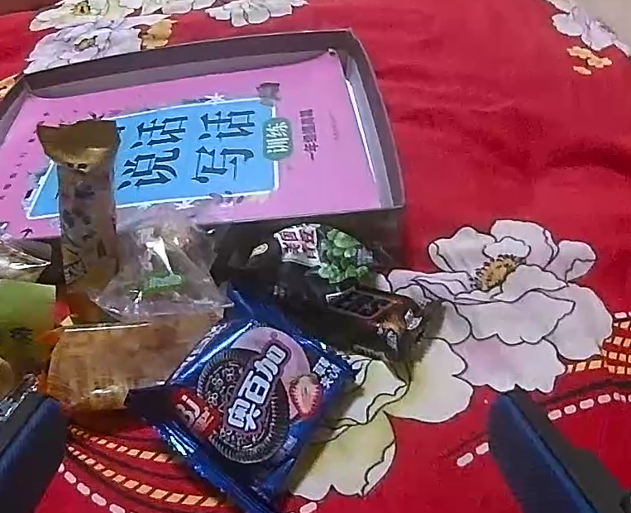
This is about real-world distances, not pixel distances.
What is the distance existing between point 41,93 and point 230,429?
14.91 inches

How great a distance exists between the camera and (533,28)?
1.423ft

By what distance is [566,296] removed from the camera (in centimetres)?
21.8

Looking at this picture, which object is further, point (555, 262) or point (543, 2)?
point (543, 2)

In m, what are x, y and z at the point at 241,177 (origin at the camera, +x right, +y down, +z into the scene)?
(-0.046, -0.049, 0.308)

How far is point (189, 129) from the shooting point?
0.35m

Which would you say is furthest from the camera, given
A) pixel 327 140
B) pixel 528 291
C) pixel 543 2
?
pixel 543 2

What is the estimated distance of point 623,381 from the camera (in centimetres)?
19.1

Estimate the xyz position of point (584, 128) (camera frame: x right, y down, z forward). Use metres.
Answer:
(0.193, -0.090, 0.319)

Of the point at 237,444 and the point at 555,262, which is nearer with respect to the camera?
the point at 237,444

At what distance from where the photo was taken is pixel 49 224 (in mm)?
289

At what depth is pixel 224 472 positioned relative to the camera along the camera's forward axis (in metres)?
0.17

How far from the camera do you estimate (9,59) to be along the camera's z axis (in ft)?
1.55

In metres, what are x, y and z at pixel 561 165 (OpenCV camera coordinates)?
(0.167, -0.061, 0.312)

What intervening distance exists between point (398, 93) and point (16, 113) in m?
0.32

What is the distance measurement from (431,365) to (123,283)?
0.13 meters

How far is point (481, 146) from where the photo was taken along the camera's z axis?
31.5cm

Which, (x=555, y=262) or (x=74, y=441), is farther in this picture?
(x=555, y=262)

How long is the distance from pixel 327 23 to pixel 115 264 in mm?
326

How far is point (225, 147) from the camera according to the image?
33.1 cm

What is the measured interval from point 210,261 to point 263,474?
93mm

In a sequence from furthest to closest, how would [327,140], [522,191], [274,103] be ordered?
[274,103] > [327,140] > [522,191]

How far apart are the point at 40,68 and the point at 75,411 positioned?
40.2 cm
